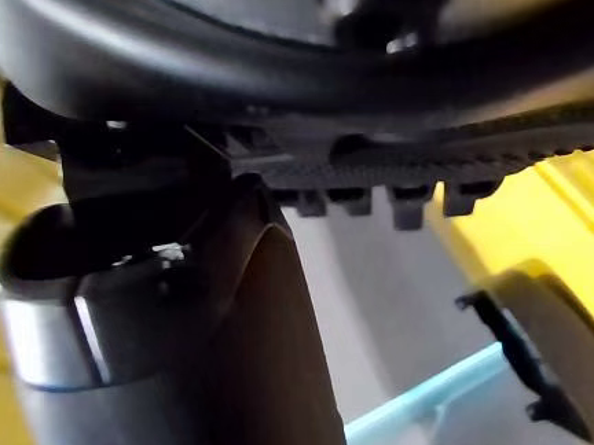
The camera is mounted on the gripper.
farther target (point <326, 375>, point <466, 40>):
Point <326, 375>
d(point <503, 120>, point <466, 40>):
16 millimeters
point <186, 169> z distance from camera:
72 millimeters
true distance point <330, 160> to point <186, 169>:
26 millimeters
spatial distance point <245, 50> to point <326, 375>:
60 millimeters
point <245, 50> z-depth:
60 millimeters
